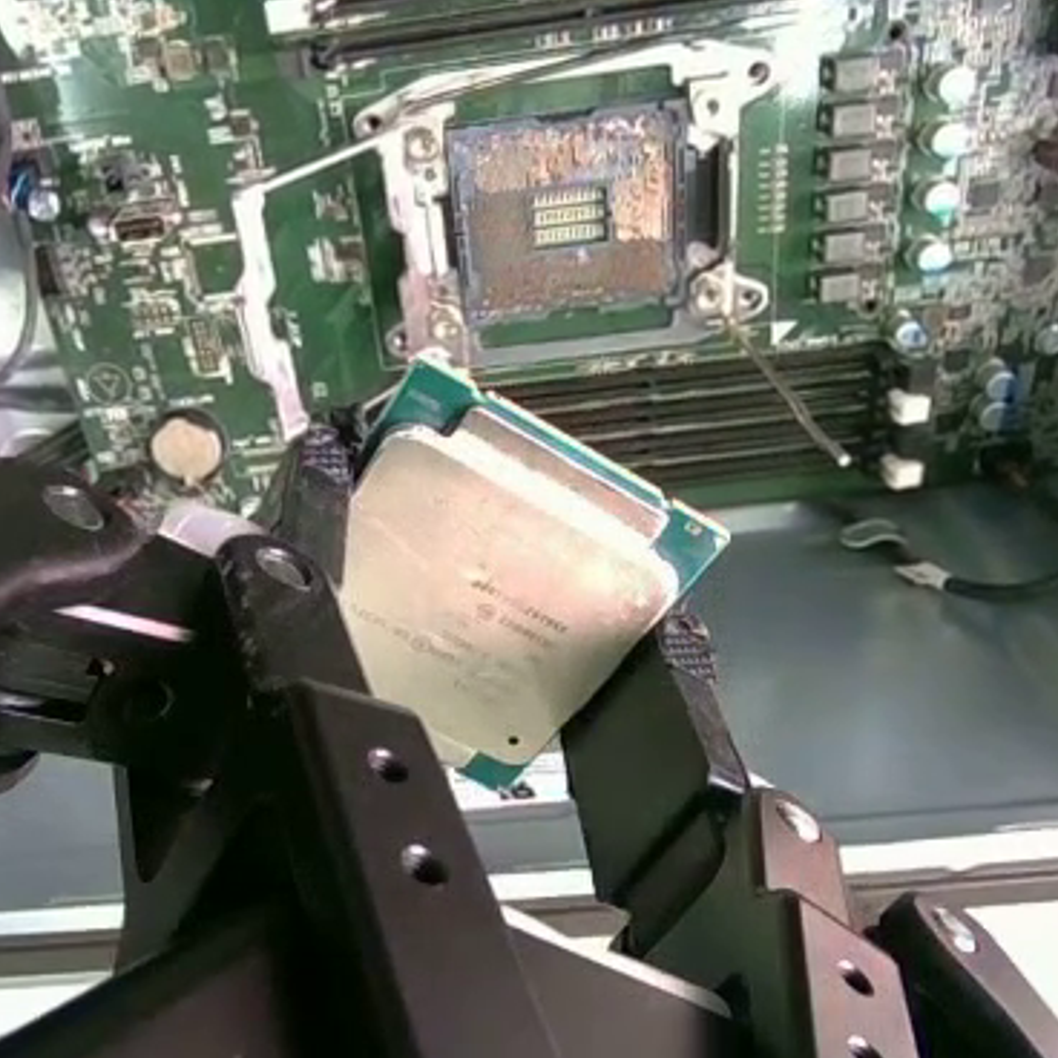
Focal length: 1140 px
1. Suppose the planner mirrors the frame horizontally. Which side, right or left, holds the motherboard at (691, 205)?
left
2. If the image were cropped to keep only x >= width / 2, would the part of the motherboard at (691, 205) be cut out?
no
